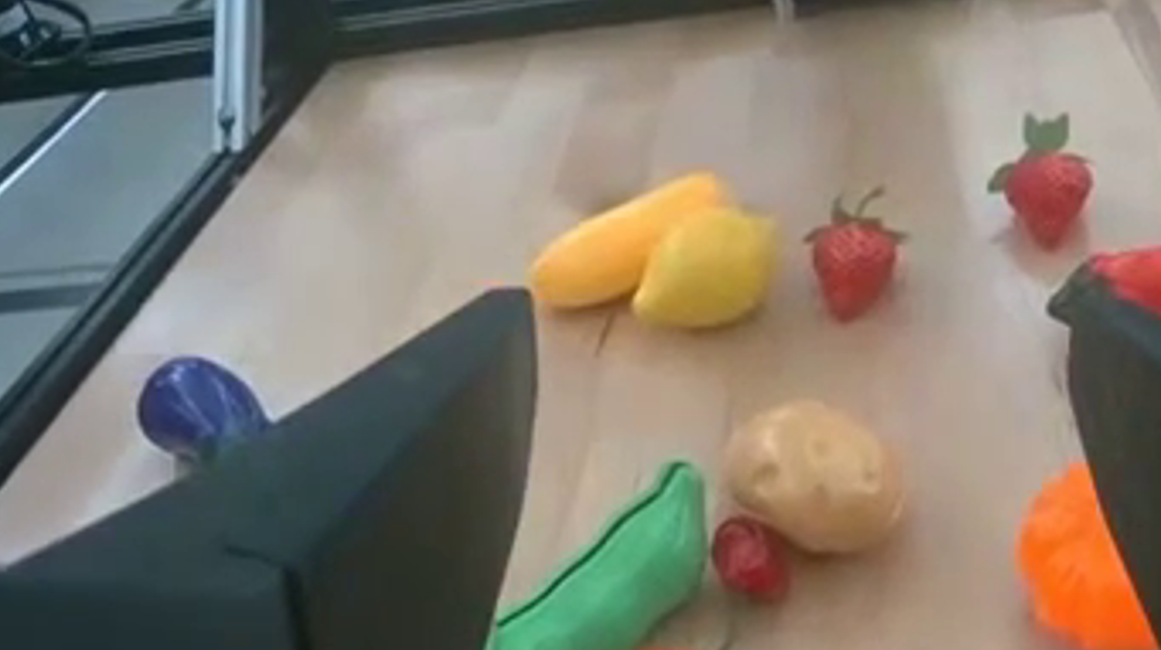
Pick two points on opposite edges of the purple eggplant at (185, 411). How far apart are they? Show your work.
Physical size ≈ 3.9 cm
Endpoints: (143, 434), (242, 382)
Size in pixels = sqrt((242 - 143)^2 + (434 - 382)^2) = 112 px
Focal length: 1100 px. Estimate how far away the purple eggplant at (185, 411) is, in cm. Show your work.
Depth = focal length * physical size / size in pixels = 1100 * 3.9 / 112 = 38.3 cm
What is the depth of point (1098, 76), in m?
0.533
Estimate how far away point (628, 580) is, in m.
0.303
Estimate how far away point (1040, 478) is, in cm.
33.9
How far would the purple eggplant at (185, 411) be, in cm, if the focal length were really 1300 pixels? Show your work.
Depth = focal length * physical size / size in pixels = 1300 * 3.9 / 112 = 45.3 cm
